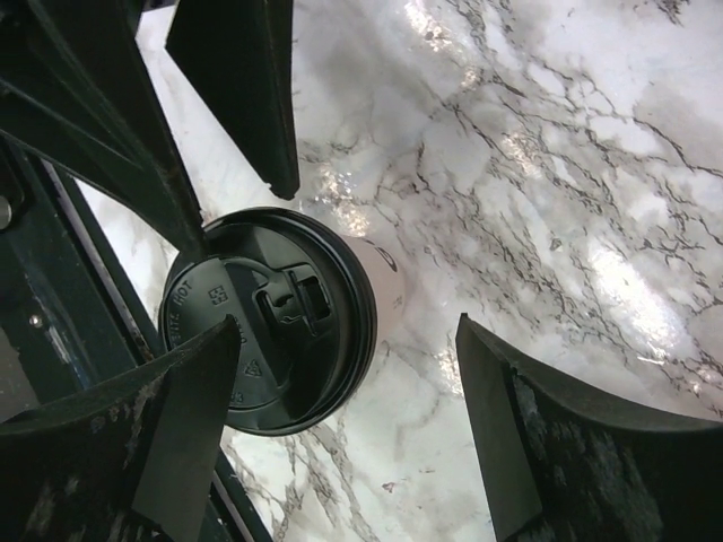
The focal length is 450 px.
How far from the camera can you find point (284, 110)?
15.7 cm

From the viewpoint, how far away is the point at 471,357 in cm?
13.0

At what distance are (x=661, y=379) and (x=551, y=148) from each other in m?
0.133

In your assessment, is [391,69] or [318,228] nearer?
[318,228]

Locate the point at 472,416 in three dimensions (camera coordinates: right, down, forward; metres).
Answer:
(0.032, 0.042, 0.130)

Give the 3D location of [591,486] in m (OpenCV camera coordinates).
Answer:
(0.032, 0.030, 0.062)

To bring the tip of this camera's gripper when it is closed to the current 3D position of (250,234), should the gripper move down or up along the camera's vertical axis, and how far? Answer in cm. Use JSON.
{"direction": "up", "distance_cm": 3.4}

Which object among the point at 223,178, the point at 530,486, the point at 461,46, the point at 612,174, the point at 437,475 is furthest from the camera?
the point at 223,178

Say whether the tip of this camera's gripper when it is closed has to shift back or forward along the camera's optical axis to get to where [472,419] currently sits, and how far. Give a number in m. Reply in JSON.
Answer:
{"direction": "back", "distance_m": 0.019}

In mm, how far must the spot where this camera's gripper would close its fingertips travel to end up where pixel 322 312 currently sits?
13

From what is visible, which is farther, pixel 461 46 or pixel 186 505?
pixel 461 46

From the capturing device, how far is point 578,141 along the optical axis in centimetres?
23.0

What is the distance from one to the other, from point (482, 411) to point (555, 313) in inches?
5.69

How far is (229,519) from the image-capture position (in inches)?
13.42

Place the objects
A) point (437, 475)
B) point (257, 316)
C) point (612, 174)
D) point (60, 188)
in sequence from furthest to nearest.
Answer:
point (60, 188) → point (437, 475) → point (612, 174) → point (257, 316)

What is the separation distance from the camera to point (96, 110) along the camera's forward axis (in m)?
0.123

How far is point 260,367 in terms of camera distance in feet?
0.544

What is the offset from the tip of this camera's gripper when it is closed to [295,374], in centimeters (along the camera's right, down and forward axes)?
(-1.9, 1.7, 1.2)

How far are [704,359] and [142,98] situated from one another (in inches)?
10.45

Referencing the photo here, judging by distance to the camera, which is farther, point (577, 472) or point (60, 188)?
point (60, 188)

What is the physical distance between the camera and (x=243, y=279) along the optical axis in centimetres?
16.5

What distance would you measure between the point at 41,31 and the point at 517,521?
6.62 inches

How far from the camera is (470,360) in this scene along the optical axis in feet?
0.431

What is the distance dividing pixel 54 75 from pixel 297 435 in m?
0.254

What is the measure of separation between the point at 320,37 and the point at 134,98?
194 millimetres

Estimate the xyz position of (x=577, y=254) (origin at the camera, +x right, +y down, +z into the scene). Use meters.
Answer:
(0.114, -0.010, 0.235)

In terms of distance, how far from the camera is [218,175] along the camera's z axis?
0.312 metres
